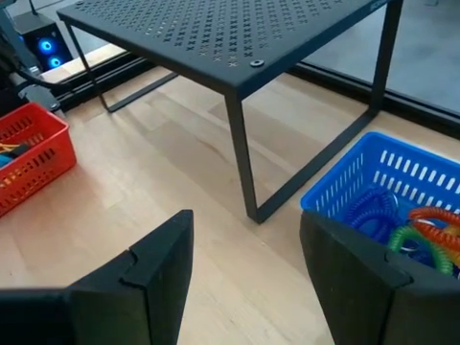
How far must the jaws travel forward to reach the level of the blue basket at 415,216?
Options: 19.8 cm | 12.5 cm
12.5 cm
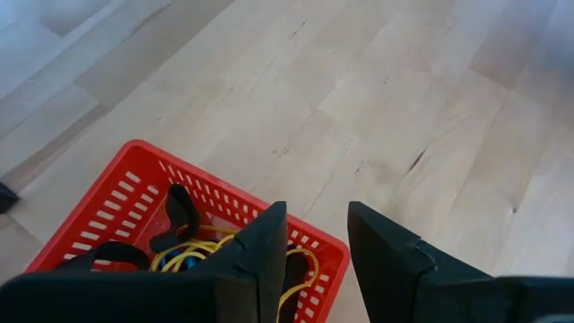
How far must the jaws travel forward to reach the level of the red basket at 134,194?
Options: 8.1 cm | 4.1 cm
8.1 cm
